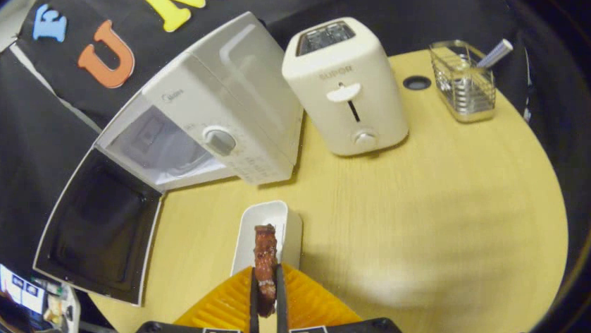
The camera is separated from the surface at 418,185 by 9.8 inches.
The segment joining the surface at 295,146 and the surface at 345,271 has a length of 8.7 inches.
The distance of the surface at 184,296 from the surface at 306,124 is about 16.3 inches.
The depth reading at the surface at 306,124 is 16.4 inches.
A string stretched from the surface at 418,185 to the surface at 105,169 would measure 23.8 inches.
